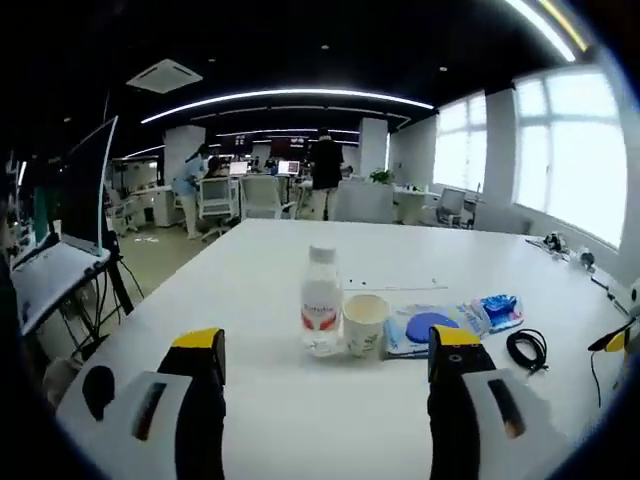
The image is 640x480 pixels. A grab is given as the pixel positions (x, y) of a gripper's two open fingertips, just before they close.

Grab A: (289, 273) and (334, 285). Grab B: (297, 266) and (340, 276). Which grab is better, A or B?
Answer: B

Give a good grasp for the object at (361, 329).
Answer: [[296, 275], [348, 266]]

